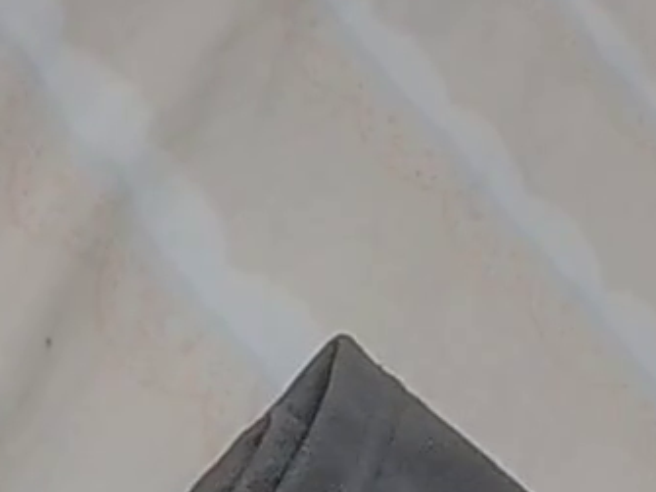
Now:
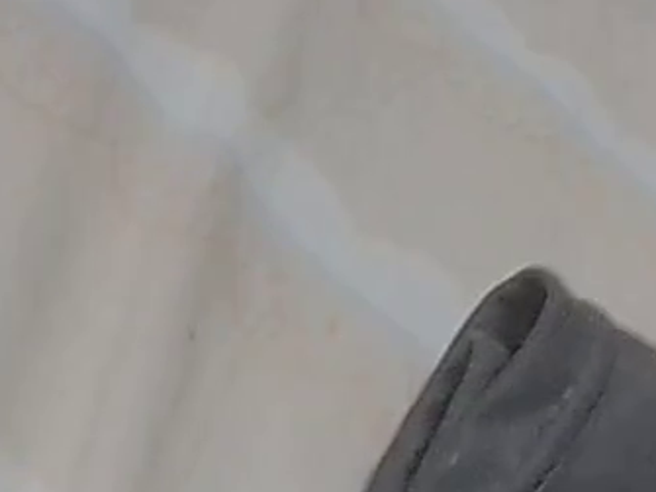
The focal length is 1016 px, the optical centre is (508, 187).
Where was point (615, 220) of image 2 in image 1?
[500, 278]
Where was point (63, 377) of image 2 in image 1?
out of view
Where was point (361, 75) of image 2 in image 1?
[270, 113]
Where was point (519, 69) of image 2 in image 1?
[434, 122]
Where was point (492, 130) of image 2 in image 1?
[391, 179]
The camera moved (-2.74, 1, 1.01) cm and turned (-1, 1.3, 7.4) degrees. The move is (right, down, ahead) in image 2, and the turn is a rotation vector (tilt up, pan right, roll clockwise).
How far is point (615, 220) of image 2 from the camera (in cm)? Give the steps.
In image 1: (500, 278)
Lens distortion: small
Corrected for the turn = (500, 278) rotated by (1, -1.3, -7.4) degrees = (488, 262)
Parallax in x = 488 - 615 = -127 px
Pixels from centre = 488 - 508 = -20 px
Depth = (focal length × move right - pixels from centre × move ahead) / parallax = (1016 × (-2.74) - (-20) × 1.01) / (-127) = (-2783.84 - (-20.2)) / (-127) = -2763.64 / (-127) = 21.8 cm
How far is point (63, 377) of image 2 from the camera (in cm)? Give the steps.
In image 1: out of view, so can't triangulate
Estimated depth ≈ 12.8 cm
